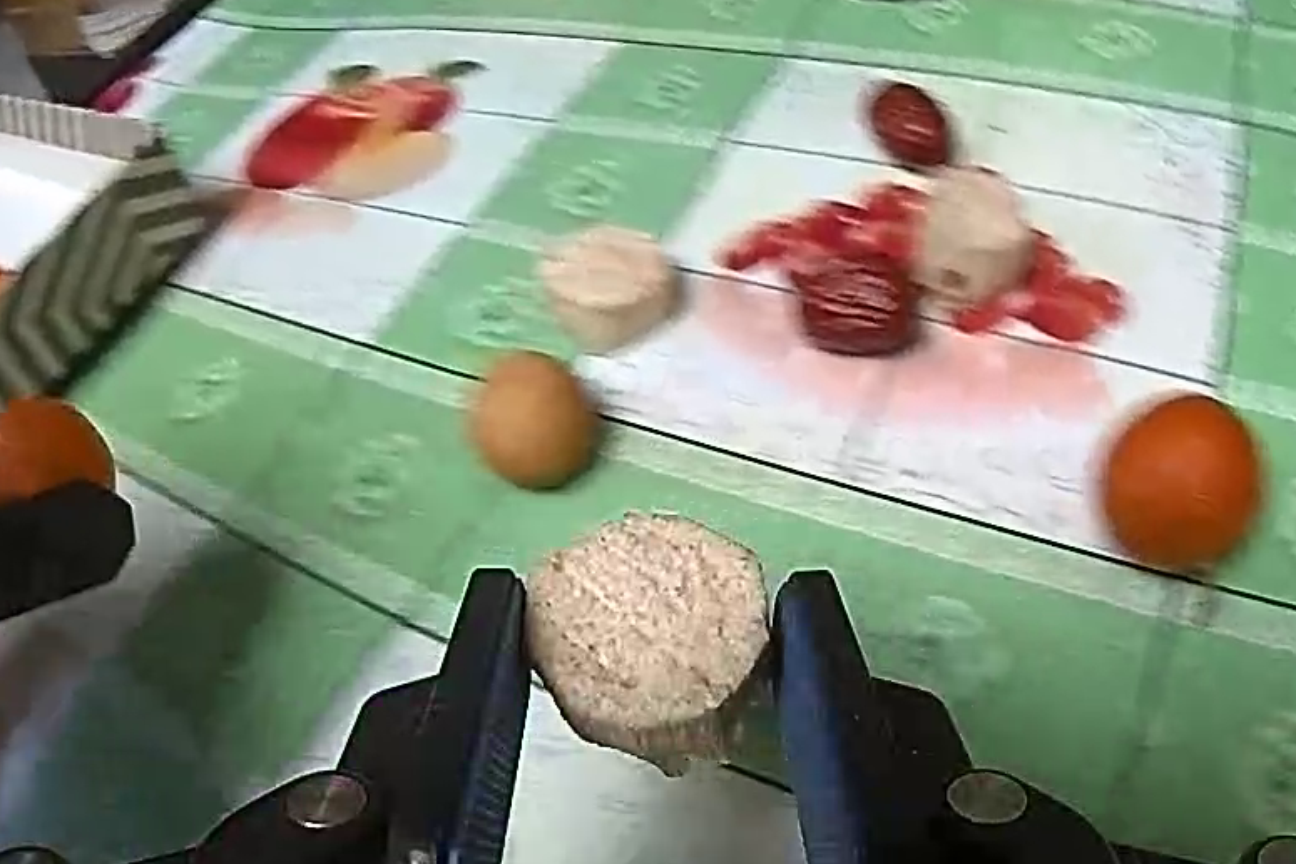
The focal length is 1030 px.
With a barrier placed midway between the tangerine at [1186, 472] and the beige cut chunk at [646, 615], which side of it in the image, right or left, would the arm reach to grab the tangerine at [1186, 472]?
right
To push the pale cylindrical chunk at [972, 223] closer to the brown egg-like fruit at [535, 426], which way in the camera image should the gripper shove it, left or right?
left
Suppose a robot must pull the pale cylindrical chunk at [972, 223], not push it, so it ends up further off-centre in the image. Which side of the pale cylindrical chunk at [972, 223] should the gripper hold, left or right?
right
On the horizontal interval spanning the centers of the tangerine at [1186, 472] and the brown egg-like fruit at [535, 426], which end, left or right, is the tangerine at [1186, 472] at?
right
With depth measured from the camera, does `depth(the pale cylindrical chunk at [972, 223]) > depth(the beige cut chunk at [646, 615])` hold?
yes
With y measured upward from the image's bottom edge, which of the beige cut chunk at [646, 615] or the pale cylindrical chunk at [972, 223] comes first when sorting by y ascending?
the beige cut chunk
